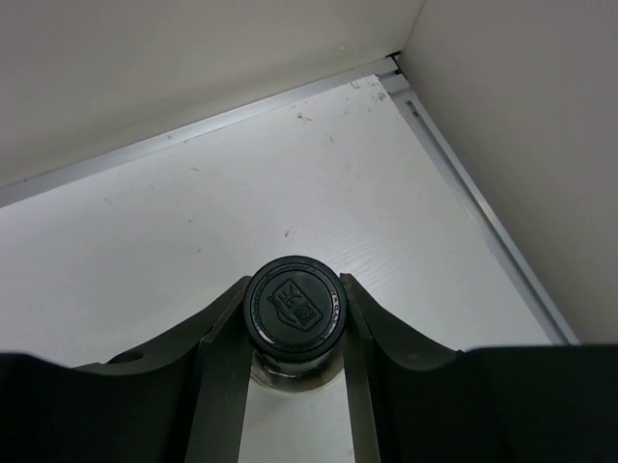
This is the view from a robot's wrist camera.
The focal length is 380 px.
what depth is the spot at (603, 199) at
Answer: About 328mm.
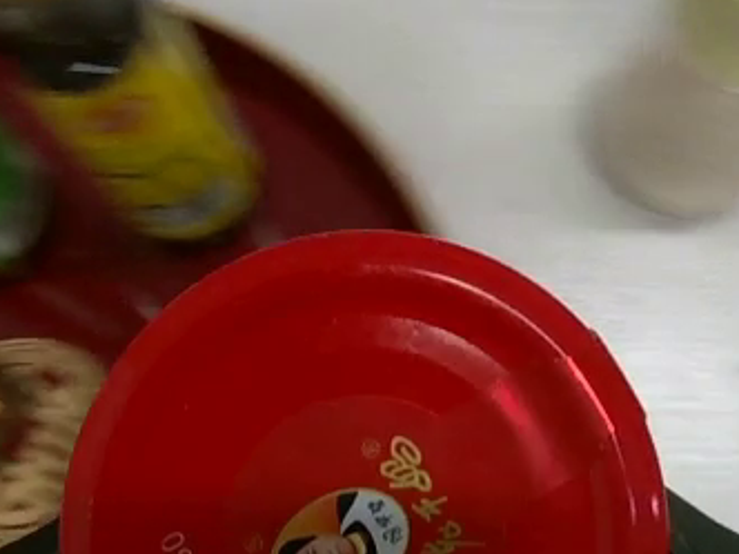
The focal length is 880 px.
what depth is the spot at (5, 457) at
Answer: About 283mm.
